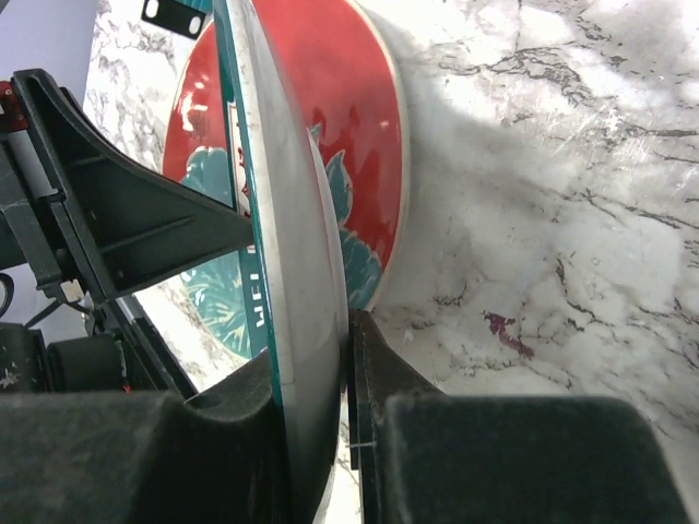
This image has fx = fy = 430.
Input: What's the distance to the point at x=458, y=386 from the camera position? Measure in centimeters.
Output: Roughly 19.9 centimeters from the viewpoint.
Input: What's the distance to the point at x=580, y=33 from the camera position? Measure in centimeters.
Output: Roughly 15.7 centimeters from the viewpoint.
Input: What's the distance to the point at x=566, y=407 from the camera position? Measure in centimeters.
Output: Roughly 3.3 centimeters from the viewpoint.
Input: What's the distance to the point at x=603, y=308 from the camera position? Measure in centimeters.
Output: Roughly 15.8 centimeters from the viewpoint.
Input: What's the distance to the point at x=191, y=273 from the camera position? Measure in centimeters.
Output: Roughly 30.5 centimeters from the viewpoint.
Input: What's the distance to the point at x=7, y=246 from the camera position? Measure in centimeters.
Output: Roughly 18.6 centimeters from the viewpoint.
